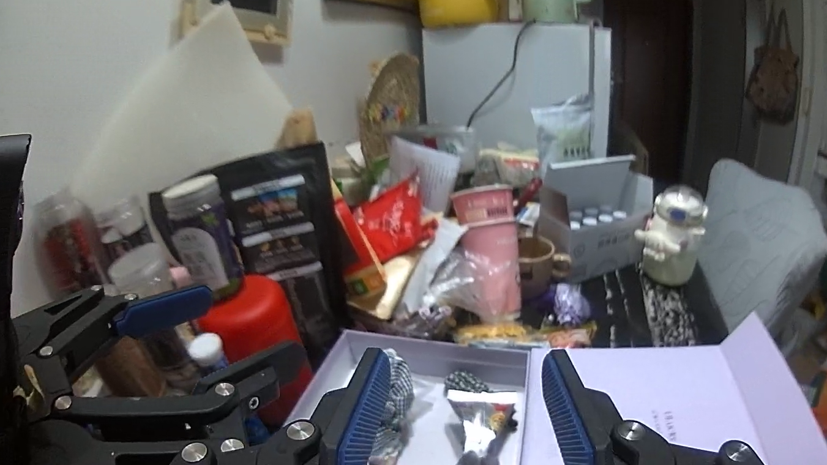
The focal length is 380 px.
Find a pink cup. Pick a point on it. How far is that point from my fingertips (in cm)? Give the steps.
Where the fingertips would meet: at (469, 361), depth ≈ 12.9 cm
Pink cup: at (489, 202), depth ≈ 47.9 cm
Forward = object depth − fingertip depth = 47.9 − 12.9 = 35.0 cm
Right of the fingertips ≈ 2.9 cm
Down from the fingertips ≈ -10.6 cm
Distance = √(forward² + right² + down²) = √(35.0² + 2.9² + (-10.6)²) = 36.7 cm
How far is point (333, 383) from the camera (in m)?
0.402
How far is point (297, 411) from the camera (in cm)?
32.7
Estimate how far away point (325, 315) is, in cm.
44.6
